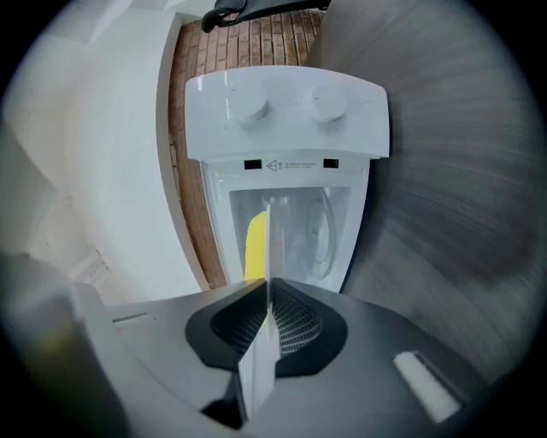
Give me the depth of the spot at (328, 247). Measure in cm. 25
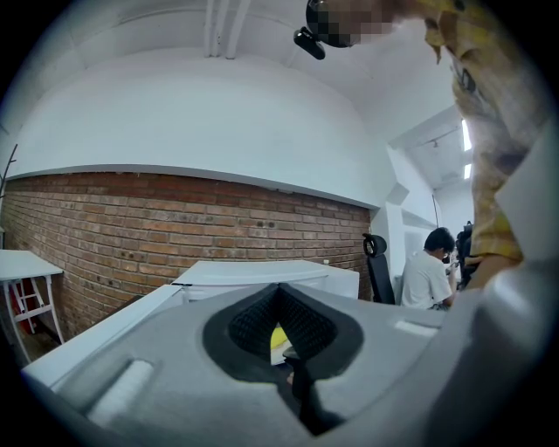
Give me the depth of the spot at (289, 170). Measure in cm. 76
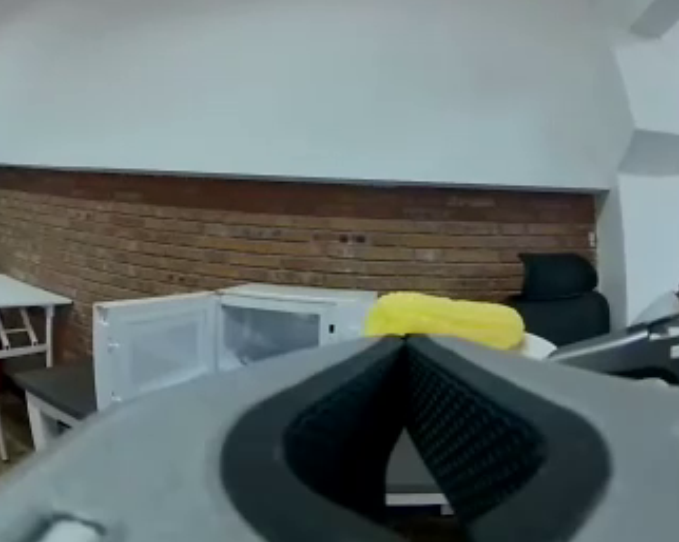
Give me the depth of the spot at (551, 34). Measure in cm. 100
